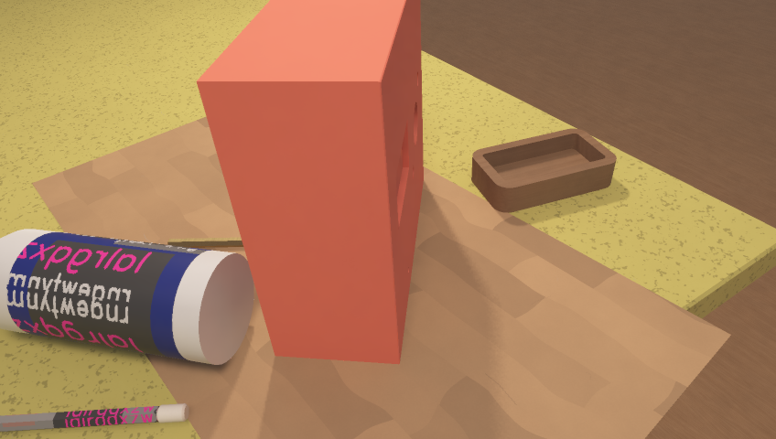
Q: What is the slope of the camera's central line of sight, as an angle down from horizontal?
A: roughly 38°
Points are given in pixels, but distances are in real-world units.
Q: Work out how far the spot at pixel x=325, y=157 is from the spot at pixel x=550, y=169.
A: roughly 26.3 centimeters
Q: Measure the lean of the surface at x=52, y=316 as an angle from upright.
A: roughly 16°
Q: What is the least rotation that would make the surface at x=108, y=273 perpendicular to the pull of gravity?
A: roughly 21°
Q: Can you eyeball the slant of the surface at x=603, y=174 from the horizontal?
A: roughly 90°
